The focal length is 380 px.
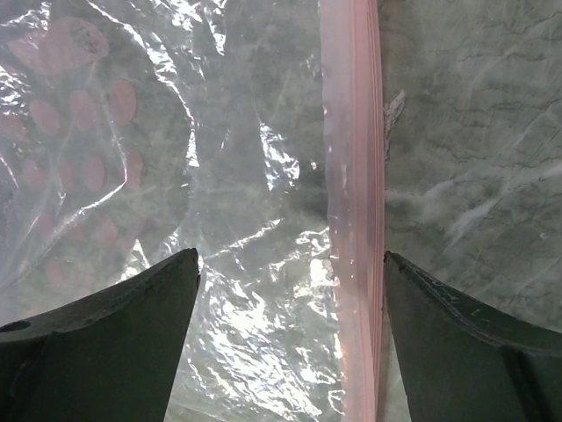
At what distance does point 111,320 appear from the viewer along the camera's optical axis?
0.09 metres

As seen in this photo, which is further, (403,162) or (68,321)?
(403,162)

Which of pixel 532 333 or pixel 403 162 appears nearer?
pixel 532 333

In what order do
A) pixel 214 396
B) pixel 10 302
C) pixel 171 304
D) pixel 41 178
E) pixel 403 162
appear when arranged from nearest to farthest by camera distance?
pixel 171 304
pixel 403 162
pixel 214 396
pixel 41 178
pixel 10 302

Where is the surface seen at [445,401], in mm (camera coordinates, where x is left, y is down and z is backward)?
(-37, 43, -82)

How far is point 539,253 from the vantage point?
0.414ft

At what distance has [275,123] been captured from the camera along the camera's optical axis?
0.579ft

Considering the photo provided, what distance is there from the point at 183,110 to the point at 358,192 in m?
0.11

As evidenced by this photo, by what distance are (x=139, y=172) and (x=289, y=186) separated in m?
0.11

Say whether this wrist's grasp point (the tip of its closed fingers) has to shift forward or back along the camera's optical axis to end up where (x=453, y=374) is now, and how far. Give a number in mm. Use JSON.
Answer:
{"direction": "back", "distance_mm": 72}

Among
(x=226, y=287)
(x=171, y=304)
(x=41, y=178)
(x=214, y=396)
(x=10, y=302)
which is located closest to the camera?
(x=171, y=304)

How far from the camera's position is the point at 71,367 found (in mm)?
72

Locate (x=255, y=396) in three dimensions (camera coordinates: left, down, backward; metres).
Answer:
(0.015, 0.107, -0.218)

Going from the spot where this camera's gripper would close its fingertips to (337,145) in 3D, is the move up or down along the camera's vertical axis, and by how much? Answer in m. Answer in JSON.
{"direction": "up", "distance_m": 0.046}

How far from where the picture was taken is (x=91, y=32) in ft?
0.78

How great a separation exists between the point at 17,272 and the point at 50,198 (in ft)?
0.35

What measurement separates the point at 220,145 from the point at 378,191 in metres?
0.09

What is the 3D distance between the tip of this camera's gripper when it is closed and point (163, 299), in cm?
5.2

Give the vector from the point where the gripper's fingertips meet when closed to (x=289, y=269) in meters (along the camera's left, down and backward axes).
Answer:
(-0.001, 0.010, -0.038)

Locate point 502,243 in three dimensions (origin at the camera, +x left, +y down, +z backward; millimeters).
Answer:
(-81, 12, -132)

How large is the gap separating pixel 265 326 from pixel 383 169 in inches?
4.19

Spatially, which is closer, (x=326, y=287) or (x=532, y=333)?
(x=532, y=333)

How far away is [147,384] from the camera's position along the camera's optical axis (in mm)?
104

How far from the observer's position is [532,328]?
0.07 metres

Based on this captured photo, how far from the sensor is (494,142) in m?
0.13

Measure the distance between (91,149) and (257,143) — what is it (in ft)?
0.45

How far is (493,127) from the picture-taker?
0.13m
